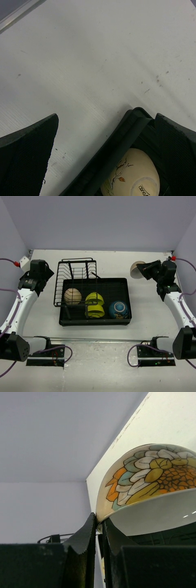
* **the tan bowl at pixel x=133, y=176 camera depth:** 25.3 centimeters.
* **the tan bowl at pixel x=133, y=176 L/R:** Right.
